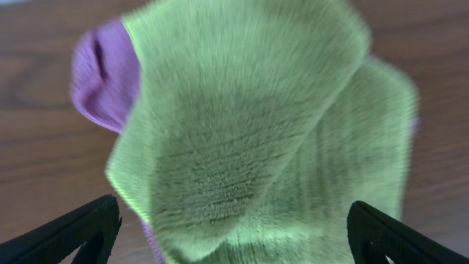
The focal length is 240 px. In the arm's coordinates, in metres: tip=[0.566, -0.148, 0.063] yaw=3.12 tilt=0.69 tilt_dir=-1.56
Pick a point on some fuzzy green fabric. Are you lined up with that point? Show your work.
Fuzzy green fabric: pixel (238, 166)
Going straight down, the gripper lands at: (234, 210)
Gap right in the picture ≈ 0.002 m
Gap up in the picture ≈ 0.025 m
Picture right, in the arm's axes = (cos(yaw), sin(yaw)) = (cos(3.12), sin(3.12)) = (-1.000, 0.022)
Picture up, in the arm's axes = (-sin(yaw), cos(yaw)) = (-0.022, -1.000)
Move = gap right × picture right + gap up × picture up = 0.002 × (-1.000, 0.022) + 0.025 × (-0.022, -1.000) = (-0.003, -0.025) m
New position = tip + move = (0.566, -0.148) + (-0.003, -0.025) = (0.563, -0.173) m
Length of the move = √((-0.003)² + (-0.025)²) = 0.025 m
Lined up (within 0.02 m)? 0.025 ≥ 0.02, so no
